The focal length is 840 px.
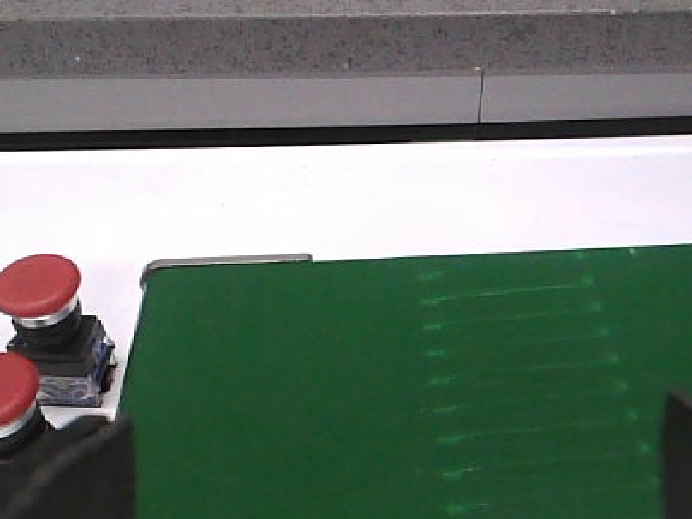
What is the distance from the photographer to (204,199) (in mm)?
544

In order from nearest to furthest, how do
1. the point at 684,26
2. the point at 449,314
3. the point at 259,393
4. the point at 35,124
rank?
the point at 259,393 < the point at 449,314 < the point at 684,26 < the point at 35,124

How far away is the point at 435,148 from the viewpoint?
1.883 ft

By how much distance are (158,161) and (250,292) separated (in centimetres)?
22.0

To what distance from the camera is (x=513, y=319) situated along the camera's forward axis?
1.199 ft

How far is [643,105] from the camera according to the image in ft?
1.858

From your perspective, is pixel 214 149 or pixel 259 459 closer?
pixel 259 459

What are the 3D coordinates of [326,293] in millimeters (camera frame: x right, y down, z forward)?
(-9, 16, 383)

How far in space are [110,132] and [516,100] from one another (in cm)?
27.8

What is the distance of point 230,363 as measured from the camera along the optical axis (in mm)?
356

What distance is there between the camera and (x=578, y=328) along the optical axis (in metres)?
0.360

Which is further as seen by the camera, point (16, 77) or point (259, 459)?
point (16, 77)

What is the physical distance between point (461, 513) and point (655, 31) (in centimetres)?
35.0

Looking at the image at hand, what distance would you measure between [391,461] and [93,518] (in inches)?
9.01

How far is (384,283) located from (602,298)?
0.324ft

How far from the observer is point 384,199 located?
537mm

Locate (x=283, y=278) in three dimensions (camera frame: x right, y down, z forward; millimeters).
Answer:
(-29, 9, 391)

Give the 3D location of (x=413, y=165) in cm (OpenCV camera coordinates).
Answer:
(4.5, -6.3, 56.2)

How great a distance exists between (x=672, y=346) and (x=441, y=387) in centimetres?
10.1

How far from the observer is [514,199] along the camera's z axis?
0.532 meters

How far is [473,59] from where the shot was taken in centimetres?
53.6

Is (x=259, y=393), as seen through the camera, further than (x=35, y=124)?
No

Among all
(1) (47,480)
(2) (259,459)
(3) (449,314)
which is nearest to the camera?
(1) (47,480)
